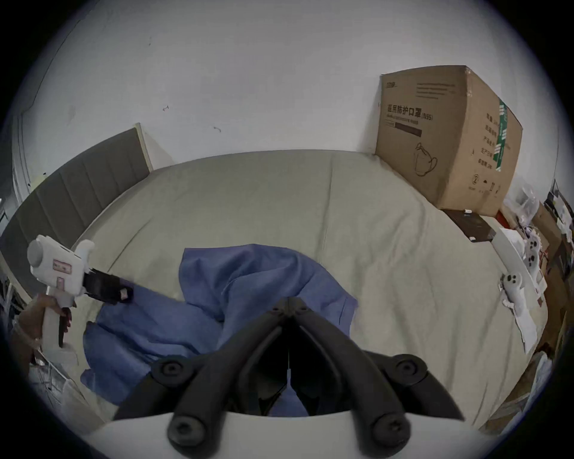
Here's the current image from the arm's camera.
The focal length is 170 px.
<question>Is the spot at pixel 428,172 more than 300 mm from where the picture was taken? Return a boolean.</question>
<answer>true</answer>
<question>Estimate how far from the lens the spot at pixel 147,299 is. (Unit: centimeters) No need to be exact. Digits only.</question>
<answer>21</answer>
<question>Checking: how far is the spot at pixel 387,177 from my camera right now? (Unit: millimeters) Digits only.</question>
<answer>575</answer>
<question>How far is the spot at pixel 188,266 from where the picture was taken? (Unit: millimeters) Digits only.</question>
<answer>266</answer>
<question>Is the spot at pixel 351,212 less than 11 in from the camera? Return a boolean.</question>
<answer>false</answer>
